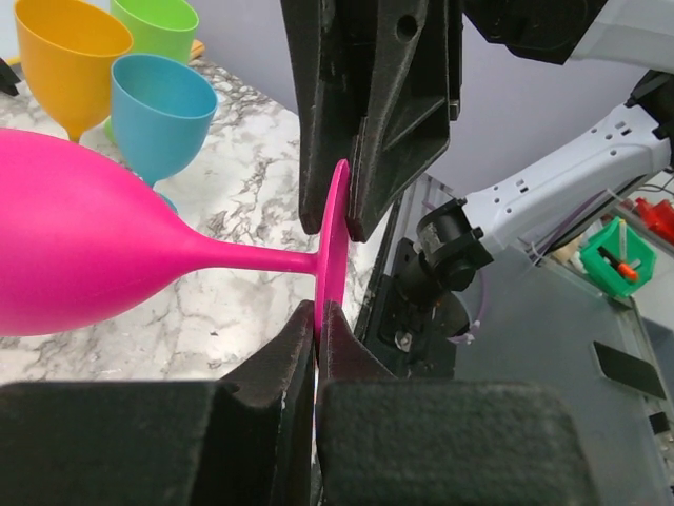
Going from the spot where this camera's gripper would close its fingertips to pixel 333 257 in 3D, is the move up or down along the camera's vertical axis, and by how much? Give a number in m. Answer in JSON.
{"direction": "up", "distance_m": 0.019}

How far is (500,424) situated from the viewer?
31 millimetres

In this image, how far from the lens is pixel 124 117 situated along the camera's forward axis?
1.097 ft

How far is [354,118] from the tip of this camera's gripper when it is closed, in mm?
90

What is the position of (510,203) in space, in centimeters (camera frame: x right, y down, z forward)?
(18.1, -5.8, 43.9)

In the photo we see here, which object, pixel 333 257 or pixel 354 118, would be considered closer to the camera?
pixel 333 257

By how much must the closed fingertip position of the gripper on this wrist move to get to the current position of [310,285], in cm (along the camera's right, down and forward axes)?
(-3.1, 1.4, 36.1)

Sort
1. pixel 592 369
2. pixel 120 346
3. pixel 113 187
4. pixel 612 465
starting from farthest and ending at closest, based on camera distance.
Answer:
pixel 592 369, pixel 612 465, pixel 120 346, pixel 113 187

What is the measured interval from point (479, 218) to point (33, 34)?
431 millimetres

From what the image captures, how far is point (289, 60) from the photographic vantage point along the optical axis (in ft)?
2.292

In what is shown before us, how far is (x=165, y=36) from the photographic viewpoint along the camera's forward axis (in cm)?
40.1

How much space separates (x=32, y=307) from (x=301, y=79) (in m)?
0.129

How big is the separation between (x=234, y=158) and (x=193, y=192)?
0.330 ft

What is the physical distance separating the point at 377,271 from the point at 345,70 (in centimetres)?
42.2

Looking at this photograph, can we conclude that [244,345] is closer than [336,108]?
No

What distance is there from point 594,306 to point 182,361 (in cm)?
77.8

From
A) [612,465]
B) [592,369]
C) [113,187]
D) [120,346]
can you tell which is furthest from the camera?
[592,369]

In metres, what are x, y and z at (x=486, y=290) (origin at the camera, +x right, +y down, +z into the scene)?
(0.237, 0.053, 0.672)

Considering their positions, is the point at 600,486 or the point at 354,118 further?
the point at 600,486

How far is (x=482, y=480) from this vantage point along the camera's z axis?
0.095 feet

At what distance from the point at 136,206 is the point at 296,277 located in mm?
369

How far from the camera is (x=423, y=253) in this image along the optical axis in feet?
1.738

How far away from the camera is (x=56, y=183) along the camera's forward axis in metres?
0.130

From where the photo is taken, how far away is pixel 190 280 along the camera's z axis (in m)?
0.436

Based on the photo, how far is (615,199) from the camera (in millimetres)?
701

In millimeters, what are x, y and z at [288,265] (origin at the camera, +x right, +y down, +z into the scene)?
(-19, 2, 149)

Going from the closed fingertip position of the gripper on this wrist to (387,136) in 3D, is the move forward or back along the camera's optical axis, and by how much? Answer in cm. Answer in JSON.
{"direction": "forward", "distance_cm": 2.1}
